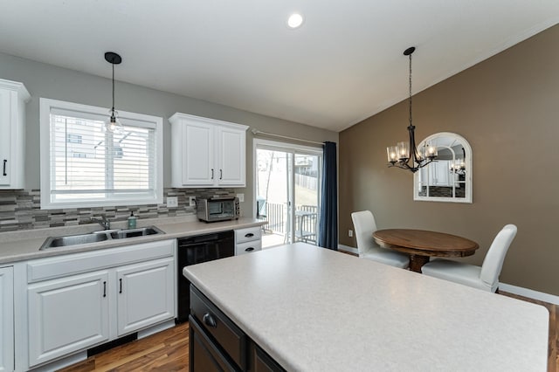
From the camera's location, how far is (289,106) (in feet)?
11.9

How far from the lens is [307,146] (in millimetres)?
4375

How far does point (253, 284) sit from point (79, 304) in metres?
1.61

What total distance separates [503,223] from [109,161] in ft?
15.4

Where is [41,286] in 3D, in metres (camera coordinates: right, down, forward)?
(-1.64, 0.69, 1.67)

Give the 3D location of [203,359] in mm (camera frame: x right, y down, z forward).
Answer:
(-353, 800, 1124)

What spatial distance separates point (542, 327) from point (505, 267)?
125 inches

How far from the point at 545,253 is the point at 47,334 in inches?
192

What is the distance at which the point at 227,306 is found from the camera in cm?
90

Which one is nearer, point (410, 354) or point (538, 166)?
point (410, 354)

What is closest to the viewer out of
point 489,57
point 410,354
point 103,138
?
point 410,354

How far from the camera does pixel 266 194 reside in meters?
3.95

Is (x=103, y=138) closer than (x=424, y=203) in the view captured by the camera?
Yes

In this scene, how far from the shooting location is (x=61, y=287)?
1.74 m

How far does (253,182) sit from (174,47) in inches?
76.2

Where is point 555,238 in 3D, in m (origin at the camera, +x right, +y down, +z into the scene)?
(3.15, 0.60, 2.78)

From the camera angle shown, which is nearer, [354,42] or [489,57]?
[354,42]

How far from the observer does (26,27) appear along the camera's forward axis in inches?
71.5

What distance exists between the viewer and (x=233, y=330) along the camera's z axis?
89cm

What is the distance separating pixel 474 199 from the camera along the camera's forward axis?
3314 millimetres

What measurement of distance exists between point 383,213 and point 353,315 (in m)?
3.79

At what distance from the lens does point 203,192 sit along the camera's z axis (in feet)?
10.2

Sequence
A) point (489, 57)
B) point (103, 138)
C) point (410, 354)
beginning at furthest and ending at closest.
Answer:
point (489, 57), point (103, 138), point (410, 354)
